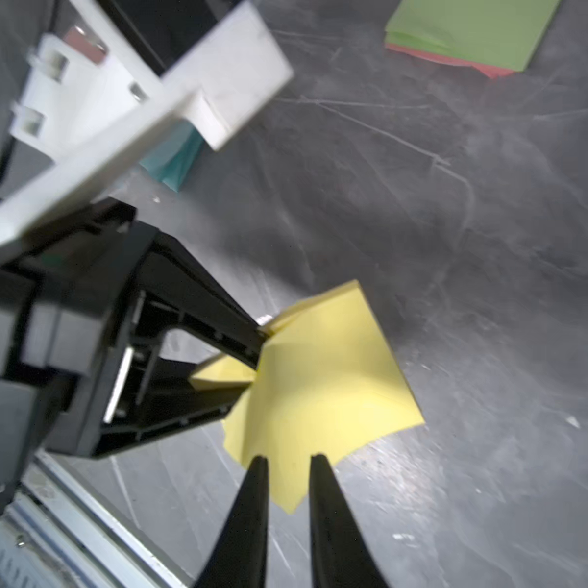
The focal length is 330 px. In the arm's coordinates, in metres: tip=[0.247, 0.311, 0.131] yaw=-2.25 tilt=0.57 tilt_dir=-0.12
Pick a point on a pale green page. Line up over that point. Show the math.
Pale green page: at (485, 31)
Going straight down, the gripper lands at: (342, 375)
Gap right in the image ≈ 0.075 m
Gap up in the image ≈ 0.176 m
Image right, in the arm's axes = (cos(yaw), sin(yaw)) = (cos(-2.25), sin(-2.25)) = (-0.628, -0.778)
Image up, in the arm's axes = (-sin(yaw), cos(yaw)) = (0.778, -0.628)
Move = gap right × image right + gap up × image up = 0.075 × (-0.628, -0.778) + 0.176 × (0.778, -0.628) = (0.090, -0.169) m
Target = tip + move = (0.247, 0.311) + (0.090, -0.169) = (0.337, 0.142) m
Distance to move = √(0.090² + (-0.169)²) = 0.191 m
Lined up before the move (within 0.02 m)? 0.191 ≥ 0.02, so no
